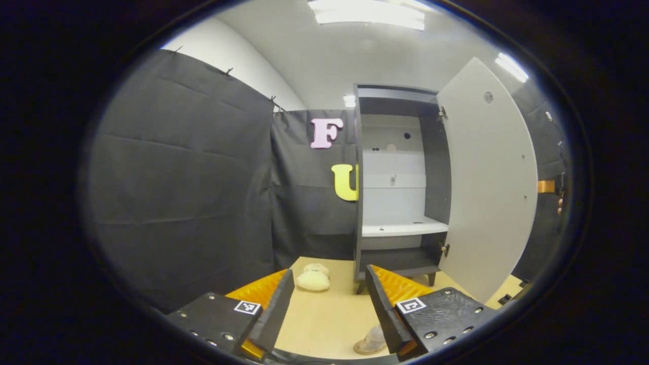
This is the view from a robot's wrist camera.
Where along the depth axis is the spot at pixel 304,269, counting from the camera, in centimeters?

66.9 cm

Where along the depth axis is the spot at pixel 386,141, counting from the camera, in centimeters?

79.9 cm

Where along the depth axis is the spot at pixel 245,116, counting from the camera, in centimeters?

100.7 cm

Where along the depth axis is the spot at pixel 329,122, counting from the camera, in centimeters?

138.5 cm

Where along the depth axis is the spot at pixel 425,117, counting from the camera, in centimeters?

66.2 cm

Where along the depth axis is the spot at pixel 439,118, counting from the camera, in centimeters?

51.4 cm

